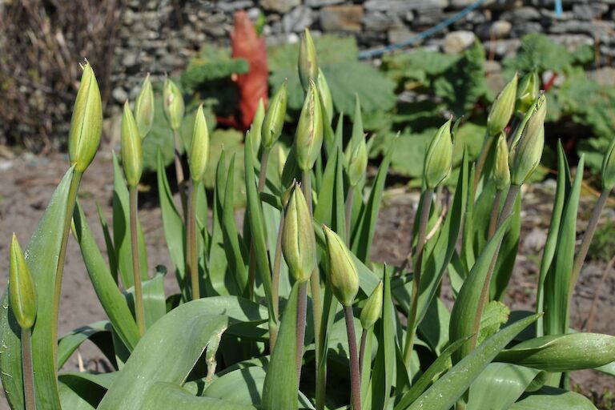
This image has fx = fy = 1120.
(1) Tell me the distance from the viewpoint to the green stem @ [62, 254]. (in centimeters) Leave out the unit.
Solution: 61.7
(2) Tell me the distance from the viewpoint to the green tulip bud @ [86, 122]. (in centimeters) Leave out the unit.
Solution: 60.1
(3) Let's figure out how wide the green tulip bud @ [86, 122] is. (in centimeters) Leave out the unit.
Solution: 1.7
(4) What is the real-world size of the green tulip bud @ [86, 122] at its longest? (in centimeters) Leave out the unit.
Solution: 5.9
